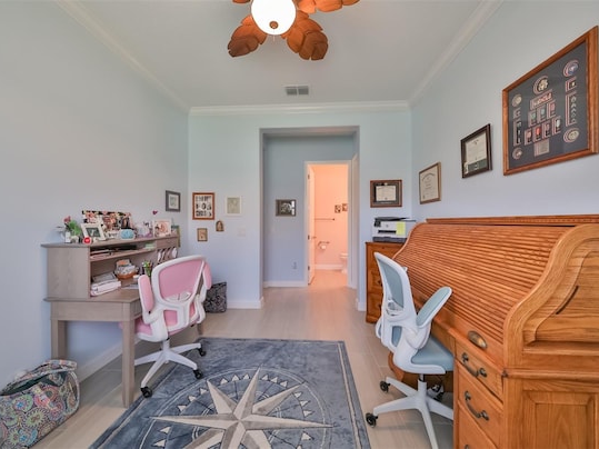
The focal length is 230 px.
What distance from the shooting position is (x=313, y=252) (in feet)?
17.2

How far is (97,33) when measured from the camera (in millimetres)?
1883

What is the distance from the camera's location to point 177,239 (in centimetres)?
271

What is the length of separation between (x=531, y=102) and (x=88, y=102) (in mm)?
3076

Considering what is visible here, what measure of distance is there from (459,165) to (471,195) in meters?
0.33

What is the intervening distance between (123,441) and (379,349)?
198cm

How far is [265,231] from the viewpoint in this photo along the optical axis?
14.5 ft

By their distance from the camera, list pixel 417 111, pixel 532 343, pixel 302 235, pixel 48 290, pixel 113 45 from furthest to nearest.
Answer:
pixel 302 235
pixel 417 111
pixel 113 45
pixel 48 290
pixel 532 343

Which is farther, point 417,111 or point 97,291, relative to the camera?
point 417,111

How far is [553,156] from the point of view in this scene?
121 centimetres

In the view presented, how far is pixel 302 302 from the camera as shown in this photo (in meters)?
3.49

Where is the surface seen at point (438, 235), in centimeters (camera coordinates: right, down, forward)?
(106, 8, 176)

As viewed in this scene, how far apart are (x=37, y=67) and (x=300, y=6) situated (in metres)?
1.75

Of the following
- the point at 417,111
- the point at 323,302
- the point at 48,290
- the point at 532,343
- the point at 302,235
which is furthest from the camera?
the point at 302,235

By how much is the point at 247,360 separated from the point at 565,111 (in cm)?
266

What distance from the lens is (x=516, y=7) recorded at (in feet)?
4.76

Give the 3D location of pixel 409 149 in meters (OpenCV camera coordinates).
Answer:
(1.47, -1.00, 3.08)

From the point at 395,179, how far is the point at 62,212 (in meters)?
3.36

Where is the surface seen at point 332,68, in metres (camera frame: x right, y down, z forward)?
(0.33, -1.56, 2.31)

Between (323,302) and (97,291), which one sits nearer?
(97,291)

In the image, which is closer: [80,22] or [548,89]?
[548,89]

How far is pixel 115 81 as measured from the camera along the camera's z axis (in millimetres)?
2081

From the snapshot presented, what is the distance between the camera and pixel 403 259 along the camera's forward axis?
191cm
